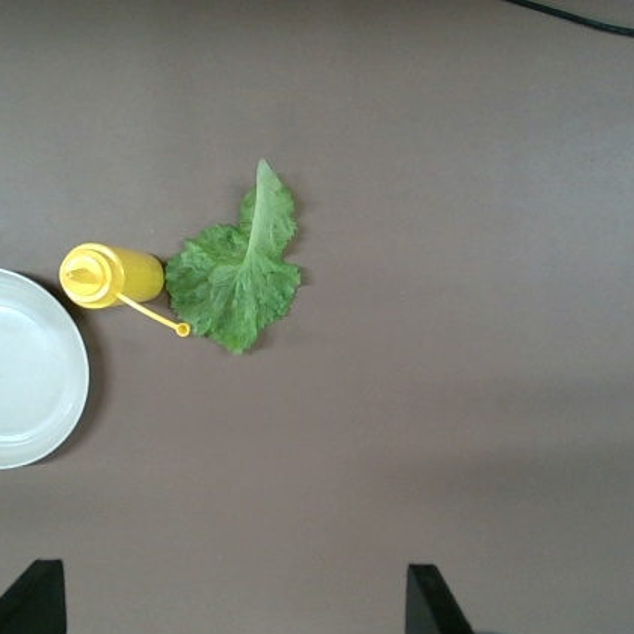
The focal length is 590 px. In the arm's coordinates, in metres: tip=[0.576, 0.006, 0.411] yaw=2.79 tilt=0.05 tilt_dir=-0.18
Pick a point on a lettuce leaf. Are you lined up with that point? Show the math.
Lettuce leaf: at (231, 283)
Where the gripper would land: (284, 373)
Gap right in the picture ≈ -0.048 m
Gap up in the picture ≈ 0.088 m
Picture right, in the arm's axes = (cos(yaw), sin(yaw)) = (cos(2.79), sin(2.79)) = (-0.939, 0.344)
Picture up, in the arm's axes = (-sin(yaw), cos(yaw)) = (-0.344, -0.939)
Move = gap right × picture right + gap up × picture up = -0.048 × (-0.939, 0.344) + 0.088 × (-0.344, -0.939) = (0.015, -0.099) m
New position = tip + move = (0.576, 0.006) + (0.015, -0.099) = (0.591, -0.093) m
Distance to move = √(0.015² + (-0.099)²) = 0.100 m
Lined up (within 0.02 m)? 0.100 ≥ 0.02, so no
